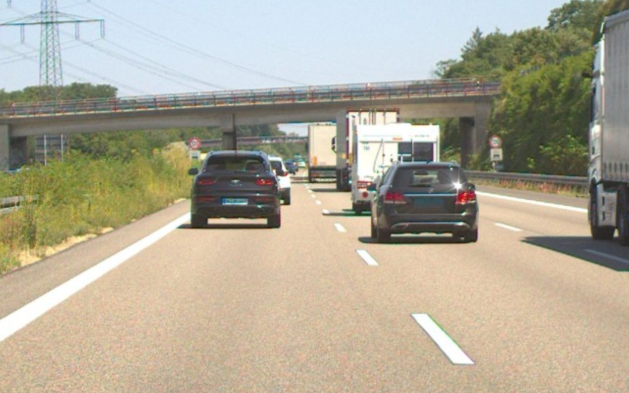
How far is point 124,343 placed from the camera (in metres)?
20.9

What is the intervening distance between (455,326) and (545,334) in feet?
4.08

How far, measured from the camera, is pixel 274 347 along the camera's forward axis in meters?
20.6

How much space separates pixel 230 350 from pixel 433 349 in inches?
65.5

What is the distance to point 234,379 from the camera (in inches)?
695

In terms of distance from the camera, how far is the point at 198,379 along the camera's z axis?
17585 millimetres

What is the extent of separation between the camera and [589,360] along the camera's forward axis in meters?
19.4

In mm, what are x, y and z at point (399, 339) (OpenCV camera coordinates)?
(725, 1206, 21715)

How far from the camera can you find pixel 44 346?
20751 mm

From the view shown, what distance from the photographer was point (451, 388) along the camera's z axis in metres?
17.1

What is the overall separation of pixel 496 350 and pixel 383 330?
2.69 meters

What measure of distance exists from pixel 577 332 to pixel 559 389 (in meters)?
5.45

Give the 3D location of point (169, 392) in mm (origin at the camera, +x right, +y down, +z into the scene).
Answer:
(-951, 1281, 16786)

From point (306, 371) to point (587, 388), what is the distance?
7.45 ft

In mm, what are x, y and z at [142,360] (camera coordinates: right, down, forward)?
(-1285, 1220, 19098)

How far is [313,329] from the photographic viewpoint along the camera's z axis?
22825mm

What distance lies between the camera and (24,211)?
4391 cm
